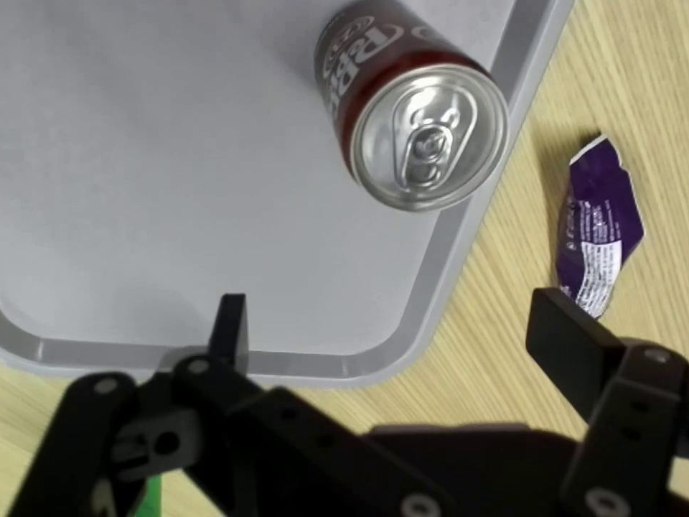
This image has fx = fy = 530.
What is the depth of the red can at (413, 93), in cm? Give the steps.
Physical size ~ 5.1 cm
Edge pixels: (348, 167), (455, 47)
Size in the image = sqrt((455 - 348)**2 + (167 - 47)**2) = 161 px
Distance from the camera = focal length * physical size / size in the image = 530 * 5.1 / 161 = 16.8 cm
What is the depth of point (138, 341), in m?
0.361
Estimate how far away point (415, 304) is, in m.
0.352
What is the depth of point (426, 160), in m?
0.180
